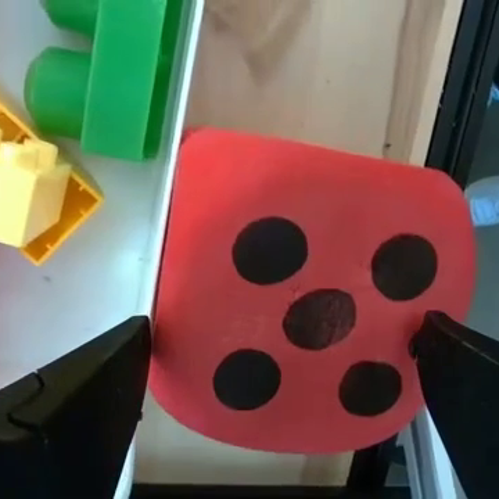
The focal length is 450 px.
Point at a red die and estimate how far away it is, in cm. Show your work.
Position in the image: (313, 326)
Edge pixels: (290, 451), (336, 153)
Apparent size = sqrt((336 - 290)^2 + (451 - 153)^2) = 302 px
Actual size ≈ 7.6 cm
Distance from the camera = focal length * actual size / apparent size = 450 * 7.6 / 302 = 11.3 cm
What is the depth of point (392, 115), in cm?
17.7
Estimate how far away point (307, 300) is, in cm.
10.5
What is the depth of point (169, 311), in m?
0.104
